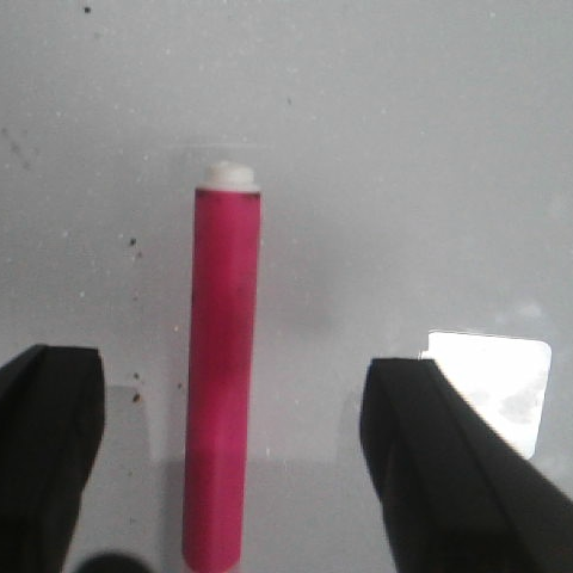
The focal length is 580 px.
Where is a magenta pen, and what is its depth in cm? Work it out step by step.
Pixel: (228, 202)
Endpoints: (190, 366), (249, 368)
Apparent size = √((249 - 190)² + (368 - 366)²) = 59 px
Real size ≈ 1.5 cm
Distance = focal length · real size / apparent size = 580 · 1.5 / 59 = 14.7 cm
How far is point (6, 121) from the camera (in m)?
0.146
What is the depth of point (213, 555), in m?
0.149
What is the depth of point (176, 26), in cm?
14.3
